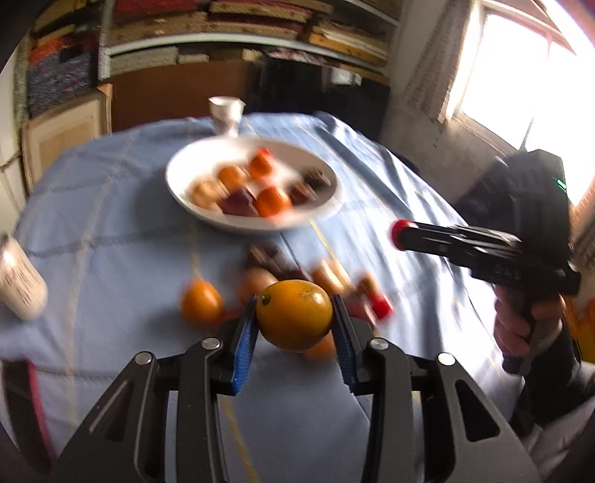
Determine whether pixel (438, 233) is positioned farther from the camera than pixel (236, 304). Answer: Nope
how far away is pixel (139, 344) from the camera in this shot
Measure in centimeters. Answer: 15.4 cm
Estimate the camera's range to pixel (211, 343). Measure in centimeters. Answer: 7.6 cm
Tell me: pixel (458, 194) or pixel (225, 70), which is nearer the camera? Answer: Pixel (225, 70)
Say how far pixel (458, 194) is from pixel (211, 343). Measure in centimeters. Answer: 158.6 cm
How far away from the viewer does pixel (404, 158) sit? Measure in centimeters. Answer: 148.3 cm
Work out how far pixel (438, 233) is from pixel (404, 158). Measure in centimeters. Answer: 164.5 cm
